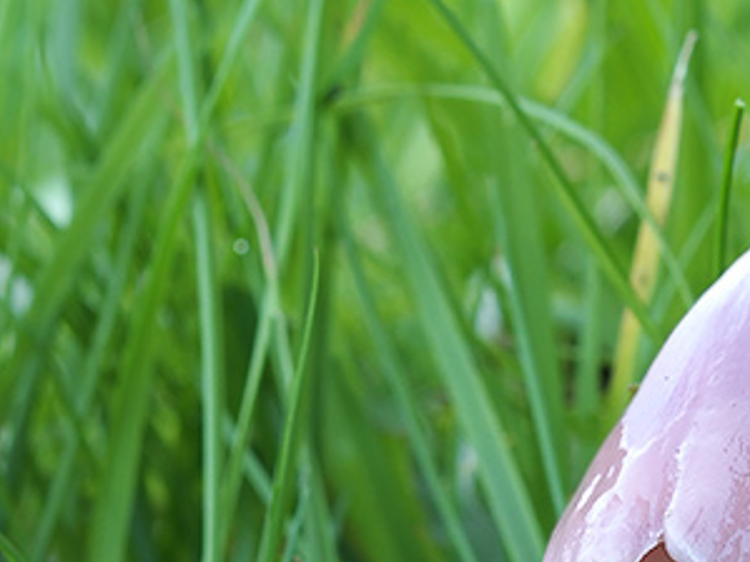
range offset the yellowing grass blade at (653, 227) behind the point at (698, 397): 0.046 m
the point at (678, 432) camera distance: 0.190 m
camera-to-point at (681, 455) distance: 0.189 m
